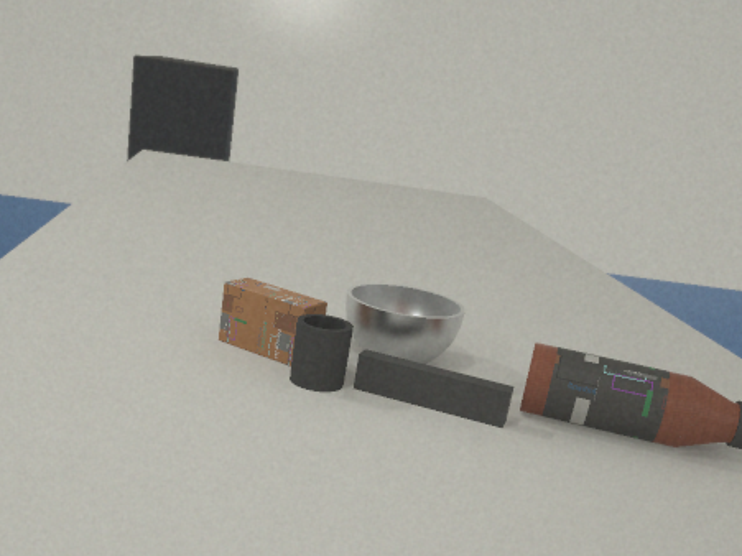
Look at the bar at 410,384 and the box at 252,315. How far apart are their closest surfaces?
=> Approximately 4.2 centimeters.
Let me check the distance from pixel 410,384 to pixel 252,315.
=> Approximately 12.7 centimeters.
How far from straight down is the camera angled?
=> Approximately 77 degrees.
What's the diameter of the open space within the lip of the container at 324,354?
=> Approximately 2.9 centimeters.
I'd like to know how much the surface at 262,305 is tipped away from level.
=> Approximately 89 degrees.
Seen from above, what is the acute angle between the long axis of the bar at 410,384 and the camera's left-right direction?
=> Approximately 18 degrees.
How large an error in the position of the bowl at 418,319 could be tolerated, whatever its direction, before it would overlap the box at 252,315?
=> Approximately 2.3 centimeters.
